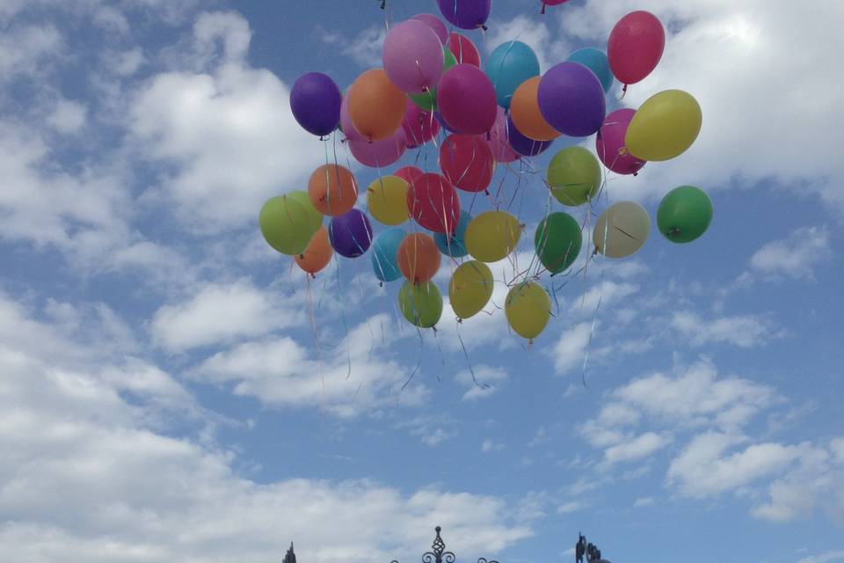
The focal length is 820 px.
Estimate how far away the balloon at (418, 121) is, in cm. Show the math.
Edges: (410, 99), (410, 148)
Real size ≈ 36.3 cm
Size in pixels = 148 − 99 = 49 px
Distance = focal length × real size ÷ size in pixels = 820 × 36.3 ÷ 49 = 607.5 cm
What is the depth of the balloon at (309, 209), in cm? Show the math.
Edges: (295, 190), (318, 230)
Real size ≈ 35.2 cm
Size in pixels = √((318 − 295)² + (230 − 190)²) = 46 px
Distance = focal length × real size ÷ size in pixels = 820 × 35.2 ÷ 46 = 627.5 cm
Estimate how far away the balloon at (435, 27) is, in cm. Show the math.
Edges: (413, 15), (447, 43)
Real size ≈ 31.8 cm
Size in pixels = √((447 − 413)² + (43 − 15)²) = 44 px
Distance = focal length × real size ÷ size in pixels = 820 × 31.8 ÷ 44 = 592.6 cm
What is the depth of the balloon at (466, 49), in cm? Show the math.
Edges: (451, 32), (479, 67)
Real size ≈ 33.9 cm
Size in pixels = √((479 − 451)² + (67 − 32)²) = 45 px
Distance = focal length × real size ÷ size in pixels = 820 × 33.9 ÷ 45 = 617.7 cm
